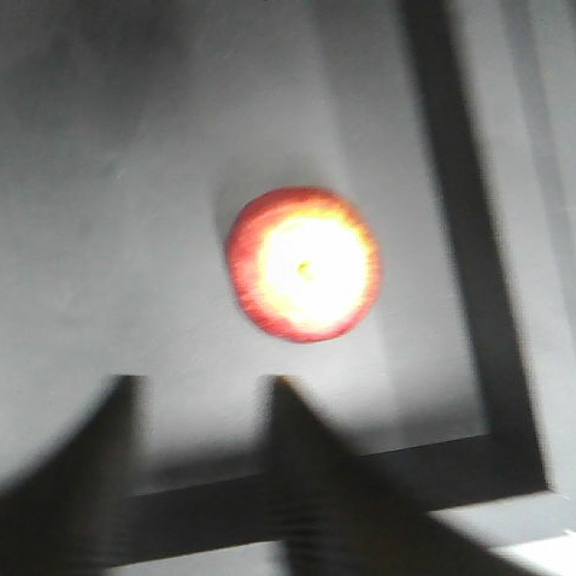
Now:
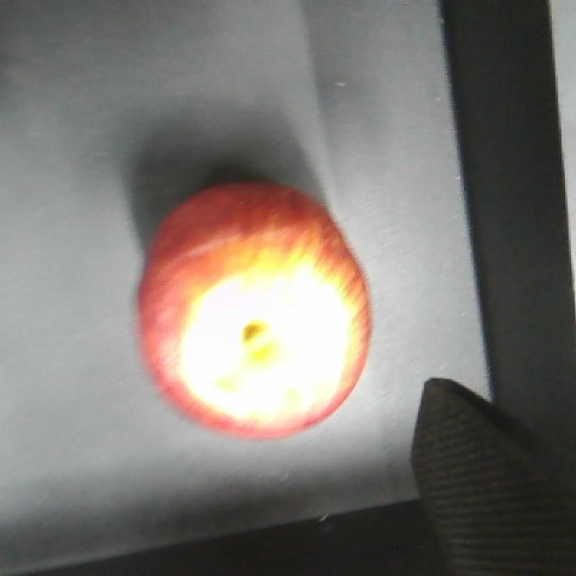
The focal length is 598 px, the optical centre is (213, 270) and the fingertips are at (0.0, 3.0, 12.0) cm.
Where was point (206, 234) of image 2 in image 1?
[274, 204]
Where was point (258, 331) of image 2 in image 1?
[306, 267]
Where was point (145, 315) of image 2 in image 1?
[234, 253]
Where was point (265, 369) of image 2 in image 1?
[312, 288]
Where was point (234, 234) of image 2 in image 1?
[291, 202]
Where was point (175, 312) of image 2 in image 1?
[255, 247]
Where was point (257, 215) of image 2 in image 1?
[305, 193]
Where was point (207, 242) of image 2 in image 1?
[275, 208]
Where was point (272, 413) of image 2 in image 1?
[317, 322]
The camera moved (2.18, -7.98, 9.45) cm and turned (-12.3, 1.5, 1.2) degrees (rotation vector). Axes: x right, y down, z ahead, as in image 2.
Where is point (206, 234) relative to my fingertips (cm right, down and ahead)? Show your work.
Match in image 1: (274, 204)
Lens distortion: small
Without the rotation = (274, 204) rotated by (12.3, -1.5, -1.2) degrees = (258, 68)
Shift in y = 68 - 234 = -166 px
Pixels from centre = 68 - 270 = -202 px
Depth = (focal length × move down - pixels from centre × move ahead) / shift = (598 × (-7.98) - (-202) × 9.45) / (-166) = (-4772.04 - (-1908.9)) / (-166) = -2863.14 / (-166) = 17.2 cm
Right of the camera = (x - centre x) × depth / focal length = (206 - 213) × 17.2 / 598 = -0.2 cm
Down from the camera = (y - centre y) × depth / focal length = (234 - 270) × 17.2 / 598 = -1.0 cm
Offset = (right, down, depth) - fingertips = (-0.2, -1.0, 17.2) - (0.0, 3.0, 12.0) = (-0.2, -4.0, 5.2) cm
Is that point where the fingertips would close? no
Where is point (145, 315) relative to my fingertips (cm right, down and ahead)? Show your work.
Match in image 1: (234, 253)
Lens distortion: small
Without the rotation = (234, 253) rotated by (12.3, -1.5, -1.2) degrees = (217, 121)
Shift in y = 121 - 315 = -194 px
Pixels from centre = 121 - 270 = -149 px
Depth = (focal length × move down - pixels from centre × move ahead) / shift = (598 × (-7.98) - (-149) × 9.45) / (-194) = (-4772.04 - (-1408.05)) / (-194) = -3363.99 / (-194) = 17.3 cm
Right of the camera = (x - centre x) × depth / focal length = (145 - 213) × 17.3 / 598 = -2.0 cm
Down from the camera = (y - centre y) × depth / focal length = (315 - 270) × 17.3 / 598 = 1.3 cm
Offset = (right, down, depth) - fingertips = (-2.0, 1.3, 17.3) - (0.0, 3.0, 12.0) = (-2.0, -1.7, 5.3) cm
Is that point where the fingertips would close? no
